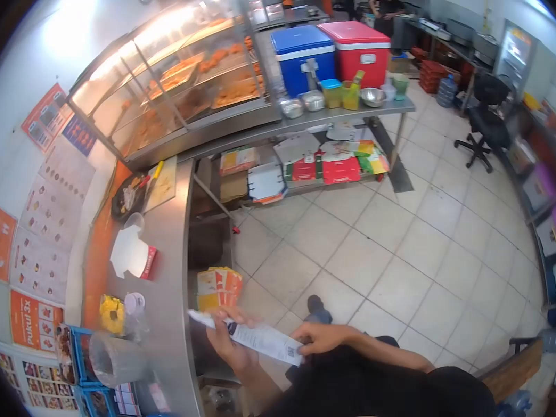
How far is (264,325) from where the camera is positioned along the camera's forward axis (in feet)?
4.565

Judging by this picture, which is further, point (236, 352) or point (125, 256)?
point (125, 256)

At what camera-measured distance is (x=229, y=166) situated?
193.3 centimetres

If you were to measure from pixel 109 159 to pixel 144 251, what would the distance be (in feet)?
3.091

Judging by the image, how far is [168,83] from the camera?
99.3cm

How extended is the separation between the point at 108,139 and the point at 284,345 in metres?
1.575

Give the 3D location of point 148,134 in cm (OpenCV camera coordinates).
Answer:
(-92.4, -52.7, 124.9)

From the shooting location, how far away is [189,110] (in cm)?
113.1

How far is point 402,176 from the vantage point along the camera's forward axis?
1.759 meters

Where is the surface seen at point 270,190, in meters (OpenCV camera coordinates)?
(-0.058, -0.151, 1.759)

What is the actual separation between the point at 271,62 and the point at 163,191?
1147 millimetres

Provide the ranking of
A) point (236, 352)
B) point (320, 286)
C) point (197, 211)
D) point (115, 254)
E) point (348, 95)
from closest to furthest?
point (236, 352) → point (115, 254) → point (348, 95) → point (320, 286) → point (197, 211)

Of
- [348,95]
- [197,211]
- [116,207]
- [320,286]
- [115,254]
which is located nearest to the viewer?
[115,254]

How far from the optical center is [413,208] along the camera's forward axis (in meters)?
1.543

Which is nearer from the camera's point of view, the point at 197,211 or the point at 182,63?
the point at 182,63

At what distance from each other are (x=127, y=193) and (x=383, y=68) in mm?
1796

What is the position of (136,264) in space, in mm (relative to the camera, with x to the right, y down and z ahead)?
(-708, 266, 865)

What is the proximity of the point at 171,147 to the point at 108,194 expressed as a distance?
2.015ft

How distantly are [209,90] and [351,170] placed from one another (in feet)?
4.115

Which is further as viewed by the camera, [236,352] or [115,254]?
[115,254]

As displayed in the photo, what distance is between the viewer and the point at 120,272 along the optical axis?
84.6cm

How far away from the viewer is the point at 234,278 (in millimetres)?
1514

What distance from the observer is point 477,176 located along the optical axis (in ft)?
4.988
